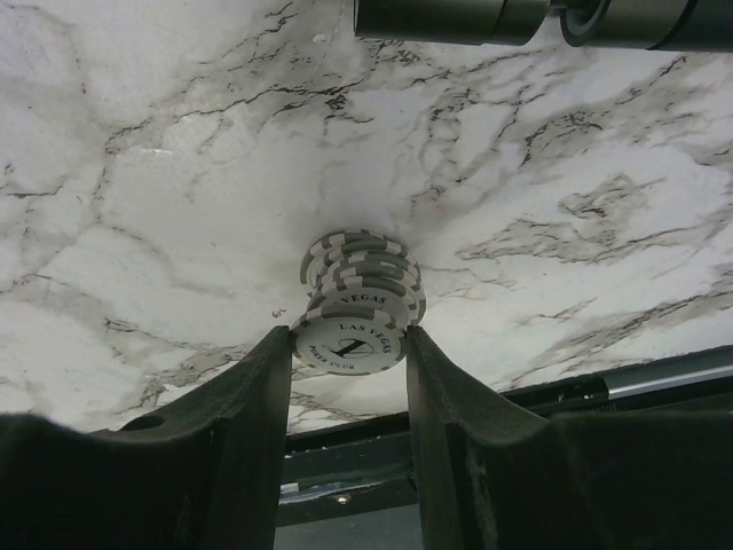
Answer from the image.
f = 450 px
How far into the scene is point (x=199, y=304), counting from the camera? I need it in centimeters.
18.8
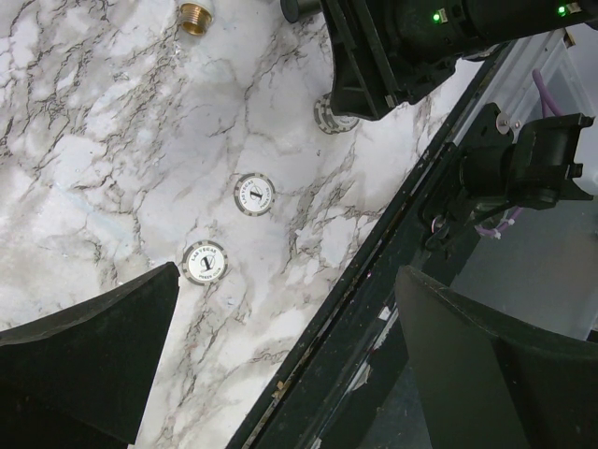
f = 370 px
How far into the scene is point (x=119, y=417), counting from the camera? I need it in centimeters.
10.3
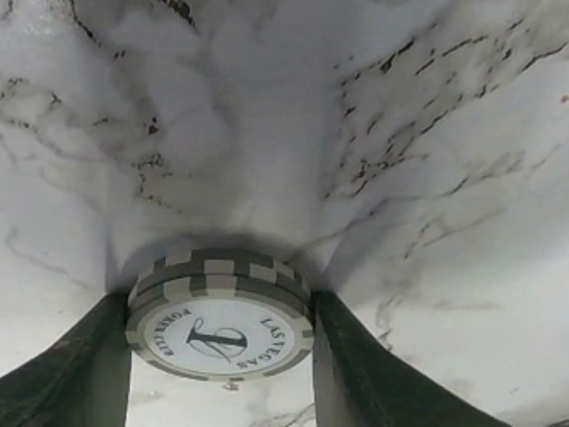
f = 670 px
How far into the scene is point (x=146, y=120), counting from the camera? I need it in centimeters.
10.6
